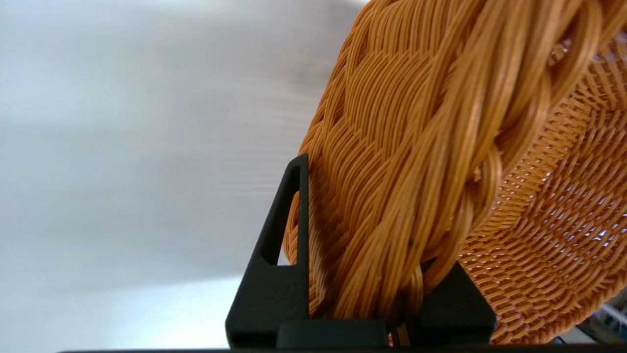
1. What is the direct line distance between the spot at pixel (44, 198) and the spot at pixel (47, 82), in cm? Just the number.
6
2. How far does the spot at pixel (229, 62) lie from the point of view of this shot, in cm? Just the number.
18
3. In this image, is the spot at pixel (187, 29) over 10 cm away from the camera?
Yes
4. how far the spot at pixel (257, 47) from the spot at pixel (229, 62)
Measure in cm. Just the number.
2
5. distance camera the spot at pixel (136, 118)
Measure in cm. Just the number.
17
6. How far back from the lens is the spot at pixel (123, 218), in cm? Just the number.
19
